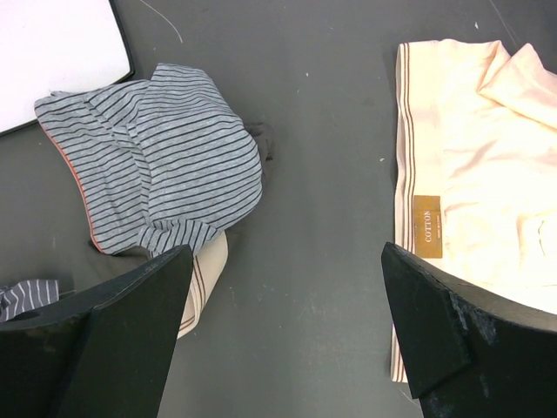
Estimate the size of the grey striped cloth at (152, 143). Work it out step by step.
Physical span ≈ 14.8 cm
Opposite edges: (125, 83), (199, 248)
Span in pixels = √((199 − 125)² + (248 − 83)²) = 181 px
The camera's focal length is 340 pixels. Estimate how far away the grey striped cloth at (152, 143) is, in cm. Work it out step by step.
Distance = focal length × physical span / span in pixels = 340 × 14.8 / 181 = 27.8 cm
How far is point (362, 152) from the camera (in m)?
0.31
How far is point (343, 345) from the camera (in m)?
0.30
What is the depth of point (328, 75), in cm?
32.1
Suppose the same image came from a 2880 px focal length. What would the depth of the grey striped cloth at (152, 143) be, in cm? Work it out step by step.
Distance = focal length × physical span / span in pixels = 2880 × 14.8 / 181 = 235.5 cm
